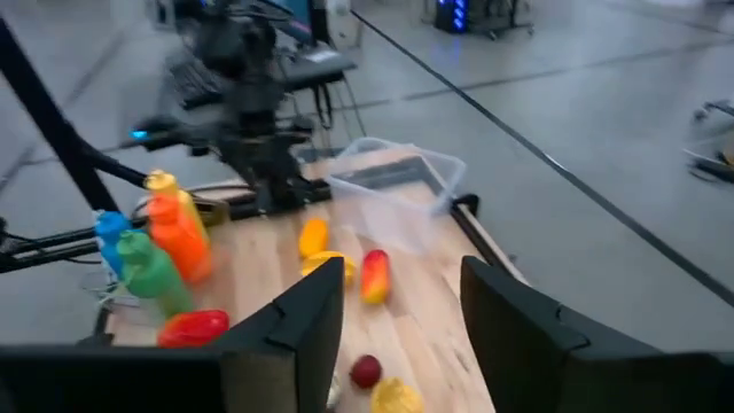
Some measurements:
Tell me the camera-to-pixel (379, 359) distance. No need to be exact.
61 centimeters
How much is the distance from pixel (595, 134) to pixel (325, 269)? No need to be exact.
349 centimeters
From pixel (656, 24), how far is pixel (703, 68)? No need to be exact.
170 centimeters
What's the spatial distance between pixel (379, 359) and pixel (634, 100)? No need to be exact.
393 centimeters
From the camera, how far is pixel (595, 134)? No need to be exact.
299 centimeters
